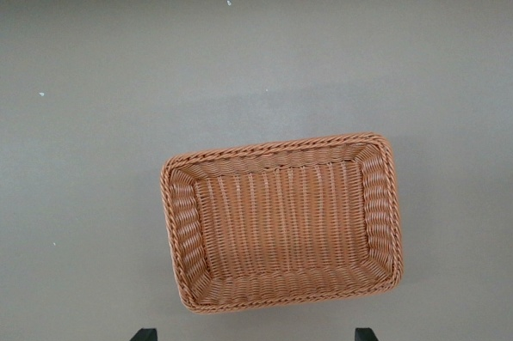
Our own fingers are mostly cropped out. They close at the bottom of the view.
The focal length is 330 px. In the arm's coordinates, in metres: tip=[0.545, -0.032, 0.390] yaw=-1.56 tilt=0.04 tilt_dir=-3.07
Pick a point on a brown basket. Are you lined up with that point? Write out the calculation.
Brown basket: at (280, 222)
Going straight down, the gripper lands at: (271, 217)
Error right in the picture ≈ 0.014 m
Error up in the picture ≈ -0.009 m
Picture right, in the arm's axes = (cos(yaw), sin(yaw)) = (cos(-1.56), sin(-1.56)) = (0.011, -1.000)
Picture up, in the arm's axes = (-sin(yaw), cos(yaw)) = (1.000, 0.011)
Move = error right × picture right + error up × picture up = 0.014 × (0.011, -1.000) + (-0.009) × (1.000, 0.011) = (-0.009, -0.014) m
Target = tip + move = (0.545, -0.032) + (-0.009, -0.014) = (0.536, -0.046) m
Length of the move = √((-0.009)² + (-0.014)²) = 0.017 m
Lined up (within 0.02 m)? 0.017 < 0.02, so yes
